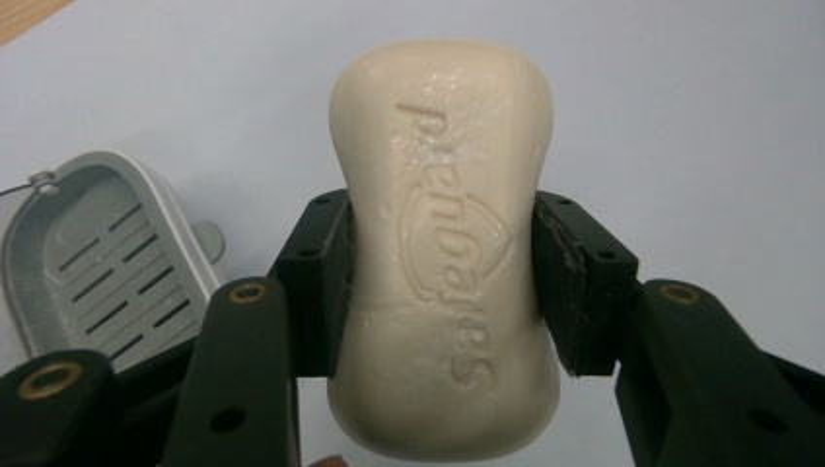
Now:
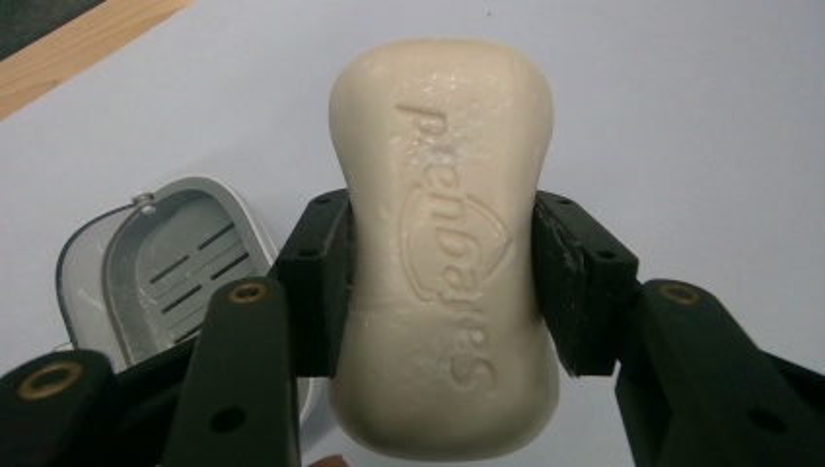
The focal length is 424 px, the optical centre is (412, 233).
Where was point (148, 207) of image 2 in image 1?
[48, 186]
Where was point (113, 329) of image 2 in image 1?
[14, 321]
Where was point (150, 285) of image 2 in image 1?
[59, 272]
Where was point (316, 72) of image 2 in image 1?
[245, 46]
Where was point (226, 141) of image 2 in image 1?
[151, 120]
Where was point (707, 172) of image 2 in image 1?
[655, 133]
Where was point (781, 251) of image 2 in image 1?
[732, 212]
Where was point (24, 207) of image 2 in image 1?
out of view
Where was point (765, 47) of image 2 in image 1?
[711, 4]
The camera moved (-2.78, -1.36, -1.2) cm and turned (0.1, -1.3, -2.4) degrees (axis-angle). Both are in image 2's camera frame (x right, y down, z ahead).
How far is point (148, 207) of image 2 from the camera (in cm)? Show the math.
Same point in image 1: (48, 186)
Lens distortion: small
Without the rotation = (48, 186) rotated by (-0.1, 1.3, 2.4) degrees = (67, 173)
Disparity in x = 67 - 148 = -81 px
Pixels from centre = 67 - 412 = -345 px
Depth = (focal length · move right - pixels from centre · move ahead) / disparity = (424 · (-2.78) - (-345) · (-1.2)) / (-81) = (-1178.72 - 414) / (-81) = -1592.72 / (-81) = 19.7 cm
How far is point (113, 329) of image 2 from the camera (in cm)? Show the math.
Same point in image 1: (14, 321)
Lens distortion: small
Without the rotation = (14, 321) rotated by (-0.1, 1.3, 2.4) degrees = (28, 304)
Disparity in x = 28 - 113 = -85 px
Pixels from centre = 28 - 412 = -384 px
Depth = (focal length · move right - pixels from centre · move ahead) / disparity = (424 · (-2.78) - (-384) · (-1.2)) / (-85) = (-1178.72 - 460.8) / (-85) = -1639.52 / (-85) = 19.3 cm
